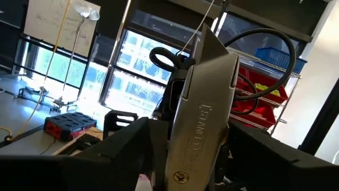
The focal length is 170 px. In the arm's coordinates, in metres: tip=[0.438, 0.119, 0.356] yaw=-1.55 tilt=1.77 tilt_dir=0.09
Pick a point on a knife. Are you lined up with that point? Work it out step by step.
Knife: at (203, 106)
Going straight down, the gripper lands at: (177, 152)
Gap right in the image ≈ 0.004 m
Gap up in the image ≈ -0.006 m (as if seen from straight overhead; perspective puts the point's pixel above the landing spot)
Image right, in the arm's axes = (cos(yaw), sin(yaw)) = (cos(-1.55), sin(-1.55)) = (0.021, -1.000)
Image up, in the arm's axes = (-sin(yaw), cos(yaw)) = (1.000, 0.021)
Move = gap right × image right + gap up × image up = 0.004 × (0.021, -1.000) + (-0.006) × (1.000, 0.021) = (-0.006, -0.004) m
New position = tip + move = (0.438, 0.119) + (-0.006, -0.004) = (0.432, 0.115) m
Distance to move = √((-0.006)² + (-0.004)²) = 0.007 m
Lined up (within 0.02 m)? 0.007 < 0.02, so yes
